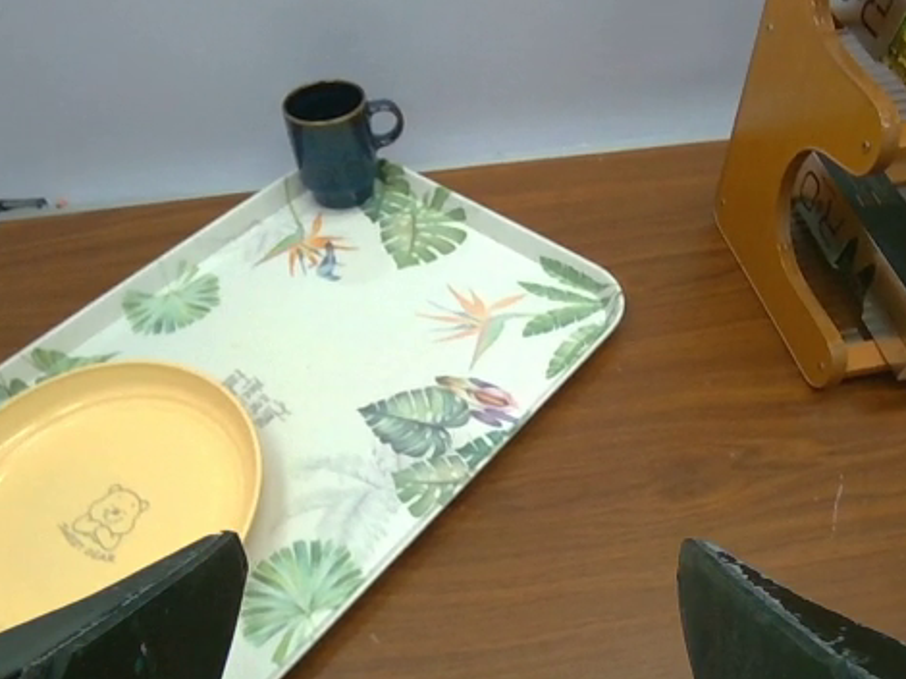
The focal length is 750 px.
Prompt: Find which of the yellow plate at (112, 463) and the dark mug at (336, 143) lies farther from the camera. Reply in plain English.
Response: The dark mug is the farther one.

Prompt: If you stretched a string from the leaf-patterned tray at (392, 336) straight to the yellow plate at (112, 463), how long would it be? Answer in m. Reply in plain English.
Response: 0.195 metres or so.

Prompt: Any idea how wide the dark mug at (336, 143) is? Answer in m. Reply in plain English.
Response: Approximately 0.075 metres.

